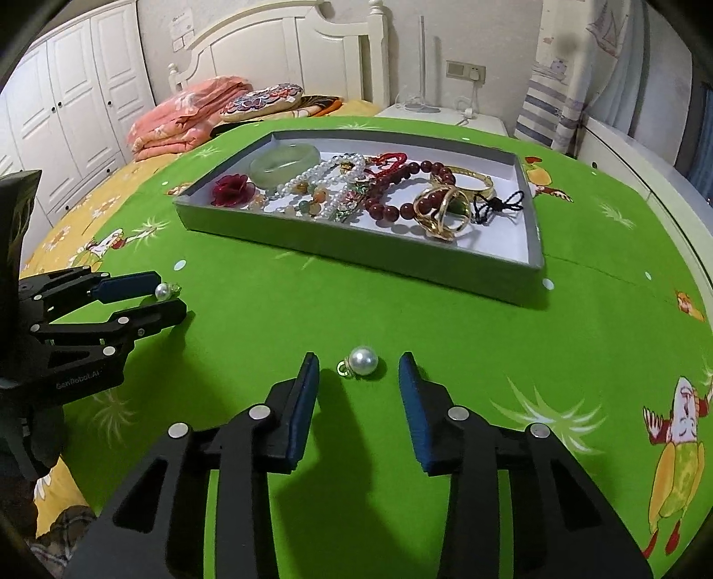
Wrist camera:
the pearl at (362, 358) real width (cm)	1.3
